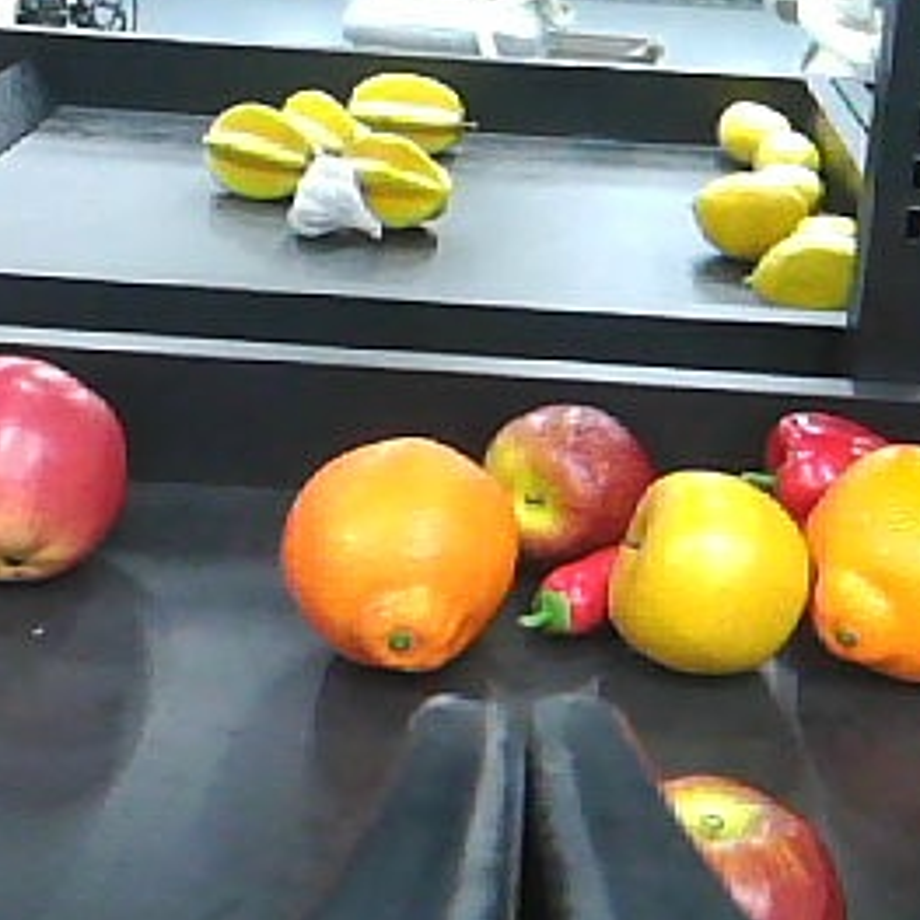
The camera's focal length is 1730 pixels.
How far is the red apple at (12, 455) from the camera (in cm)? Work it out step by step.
True size ≈ 9.4 cm
Edge pixels: (12, 358), (12, 578)
Apparent size = 578 - 358 = 220 px
Distance = focal length * true size / apparent size = 1730 * 9.4 / 220 = 73.9 cm
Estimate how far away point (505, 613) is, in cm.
75.8
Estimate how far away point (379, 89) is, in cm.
152.8
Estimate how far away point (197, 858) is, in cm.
58.5
